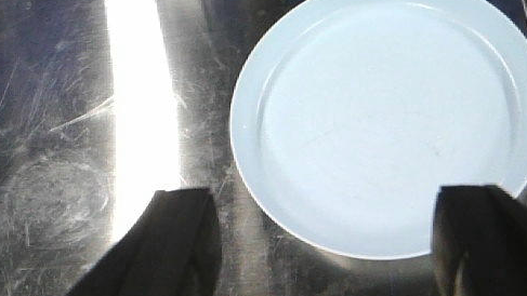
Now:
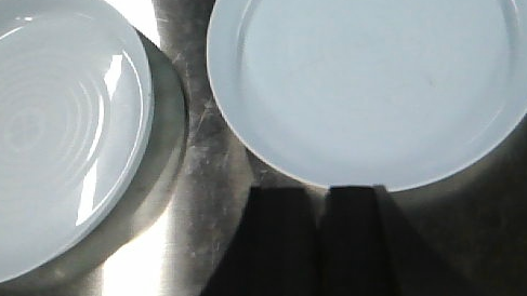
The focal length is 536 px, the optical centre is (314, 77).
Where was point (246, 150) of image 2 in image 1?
[264, 216]
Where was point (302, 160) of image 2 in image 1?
[316, 225]
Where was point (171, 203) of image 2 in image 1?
hidden
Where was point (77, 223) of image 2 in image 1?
hidden
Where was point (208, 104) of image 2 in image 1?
[229, 170]
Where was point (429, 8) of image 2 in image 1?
[434, 83]
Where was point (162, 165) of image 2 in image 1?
hidden
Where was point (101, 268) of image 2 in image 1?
out of view
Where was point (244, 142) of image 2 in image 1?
[262, 207]
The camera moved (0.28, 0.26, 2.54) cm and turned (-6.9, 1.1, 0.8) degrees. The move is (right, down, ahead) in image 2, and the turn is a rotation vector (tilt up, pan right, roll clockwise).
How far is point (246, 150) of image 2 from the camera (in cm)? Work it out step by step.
Match in image 1: (264, 216)
Lens distortion: small
Without the rotation = (264, 216) rotated by (6.9, -1.1, -0.8) degrees = (256, 150)
Disparity in x = 256 - 246 = 10 px
Pixels from centre = 256 - 314 = -58 px
Depth = (focal length × move right - pixels from centre × move ahead) / disparity = (536 × 0.28 - (-58) × 2.54) / 10 = (150.08 - (-147.32)) / 10 = 297.4 / 10 = 29.7 cm
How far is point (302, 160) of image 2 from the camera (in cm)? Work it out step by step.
Match in image 1: (316, 225)
Lens distortion: small
Without the rotation = (316, 225) rotated by (6.9, -1.1, -0.8) degrees = (307, 157)
Disparity in x = 307 - 302 = 5 px, too small to triangulate
Depth ≈ 27.8 cm
